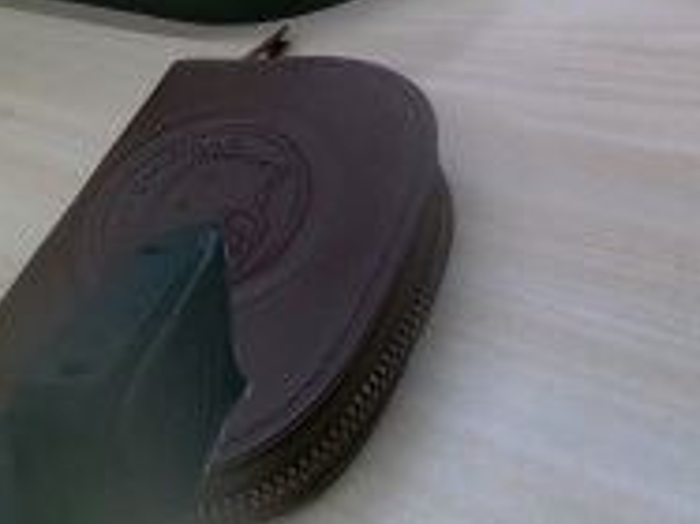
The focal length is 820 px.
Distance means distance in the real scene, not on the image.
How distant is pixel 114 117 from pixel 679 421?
0.179 metres

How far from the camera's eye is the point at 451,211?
18.6 centimetres

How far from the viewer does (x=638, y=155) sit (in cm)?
18.9

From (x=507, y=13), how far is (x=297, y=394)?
0.454 feet

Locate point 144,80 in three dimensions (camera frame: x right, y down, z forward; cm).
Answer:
(-6.2, -5.6, 25.4)

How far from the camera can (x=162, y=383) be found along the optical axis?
79 mm

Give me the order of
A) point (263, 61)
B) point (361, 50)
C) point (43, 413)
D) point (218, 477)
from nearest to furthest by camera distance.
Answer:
point (43, 413), point (218, 477), point (263, 61), point (361, 50)

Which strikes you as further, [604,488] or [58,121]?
[58,121]

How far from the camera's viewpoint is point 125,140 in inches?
7.91

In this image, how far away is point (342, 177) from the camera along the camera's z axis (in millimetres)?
174

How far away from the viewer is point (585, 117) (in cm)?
20.0

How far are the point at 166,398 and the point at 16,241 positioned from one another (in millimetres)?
165

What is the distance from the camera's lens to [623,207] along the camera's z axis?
0.597ft

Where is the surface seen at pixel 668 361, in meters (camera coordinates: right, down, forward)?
(0.064, 0.020, 0.159)

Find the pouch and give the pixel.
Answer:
(245,263)

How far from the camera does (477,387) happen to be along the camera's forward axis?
167mm

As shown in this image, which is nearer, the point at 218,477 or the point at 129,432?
the point at 129,432

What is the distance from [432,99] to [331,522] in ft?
0.372
